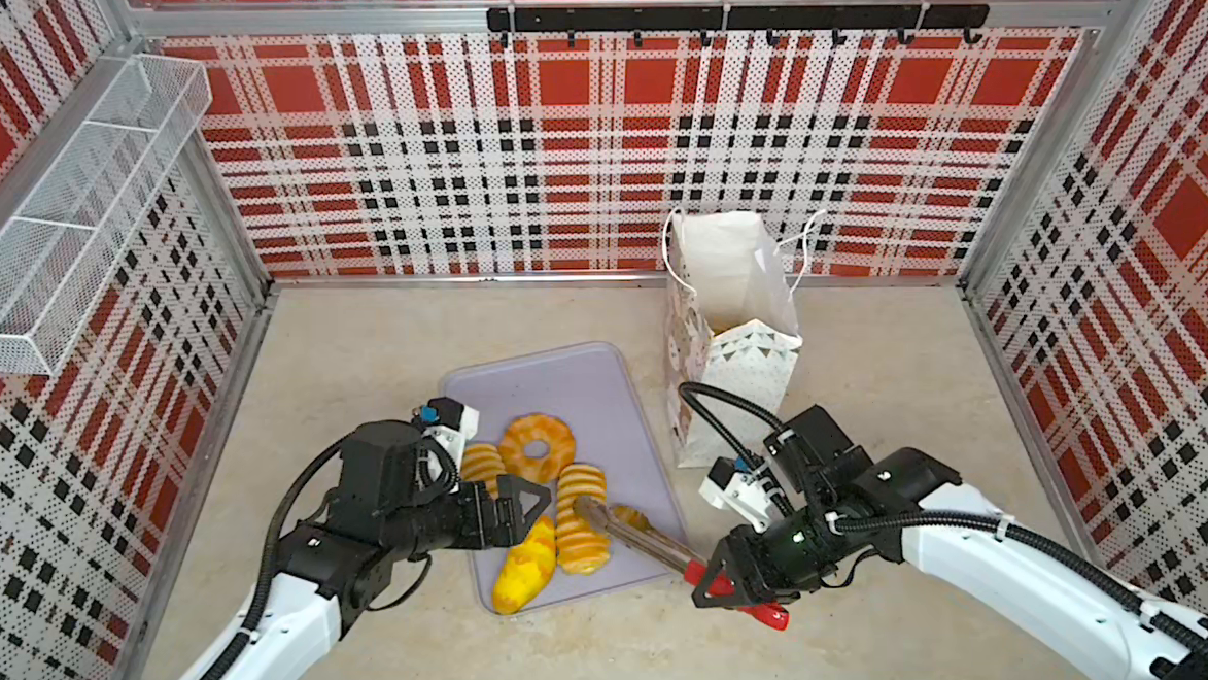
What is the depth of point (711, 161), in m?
1.123
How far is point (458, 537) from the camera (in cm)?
72.0
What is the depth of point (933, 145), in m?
1.089
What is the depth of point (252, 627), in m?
0.517
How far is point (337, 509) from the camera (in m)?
0.629
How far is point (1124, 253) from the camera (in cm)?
93.3
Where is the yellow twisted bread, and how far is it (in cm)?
(529, 565), 88.6 cm
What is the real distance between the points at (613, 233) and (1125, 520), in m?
0.801
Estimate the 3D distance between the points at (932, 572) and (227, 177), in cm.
104.8
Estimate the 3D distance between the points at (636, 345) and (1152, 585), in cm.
70.6
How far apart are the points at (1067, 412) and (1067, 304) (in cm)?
15.0
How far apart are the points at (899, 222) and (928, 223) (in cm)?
4.6
